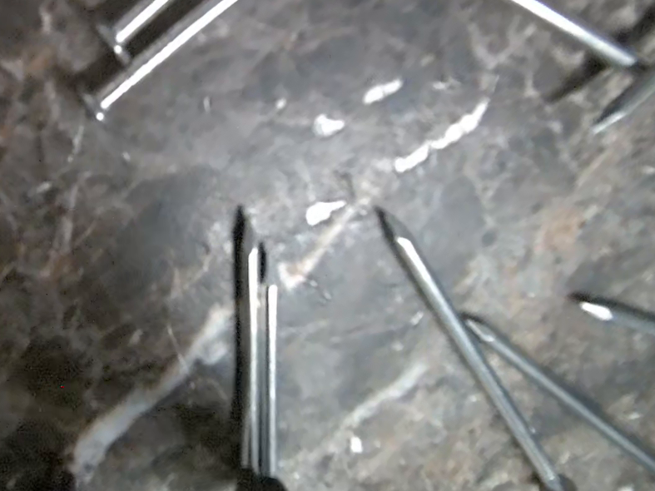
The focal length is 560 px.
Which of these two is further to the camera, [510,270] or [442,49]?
[510,270]

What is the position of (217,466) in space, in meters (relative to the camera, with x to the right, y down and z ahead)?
(-0.020, 0.037, 0.103)

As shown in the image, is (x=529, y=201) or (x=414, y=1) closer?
(x=414, y=1)

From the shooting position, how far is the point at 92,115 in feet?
0.218

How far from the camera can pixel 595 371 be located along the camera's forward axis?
5.27 inches

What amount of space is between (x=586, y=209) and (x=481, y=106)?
0.030 m

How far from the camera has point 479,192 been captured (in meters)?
0.105

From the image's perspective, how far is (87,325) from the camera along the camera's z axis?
0.082 meters

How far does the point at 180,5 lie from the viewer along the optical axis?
70 mm

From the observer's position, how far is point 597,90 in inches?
4.22

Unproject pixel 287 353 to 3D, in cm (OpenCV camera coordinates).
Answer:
(-0.8, 1.7, 10.1)

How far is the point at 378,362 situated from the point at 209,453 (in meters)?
0.034

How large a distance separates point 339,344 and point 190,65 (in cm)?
5.3

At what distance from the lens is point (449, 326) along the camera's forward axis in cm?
11.0

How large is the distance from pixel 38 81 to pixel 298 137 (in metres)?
0.039

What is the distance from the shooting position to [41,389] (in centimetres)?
8.3

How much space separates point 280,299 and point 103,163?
0.037 metres

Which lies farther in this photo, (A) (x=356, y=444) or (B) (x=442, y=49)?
(A) (x=356, y=444)

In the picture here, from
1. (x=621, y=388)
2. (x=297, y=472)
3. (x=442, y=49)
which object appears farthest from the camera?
(x=621, y=388)

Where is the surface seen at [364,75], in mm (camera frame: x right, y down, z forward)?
(5, -24, 87)

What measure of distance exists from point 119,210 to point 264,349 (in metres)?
0.034

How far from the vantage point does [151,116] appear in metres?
0.075

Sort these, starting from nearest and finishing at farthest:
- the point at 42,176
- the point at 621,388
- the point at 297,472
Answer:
the point at 42,176 → the point at 297,472 → the point at 621,388
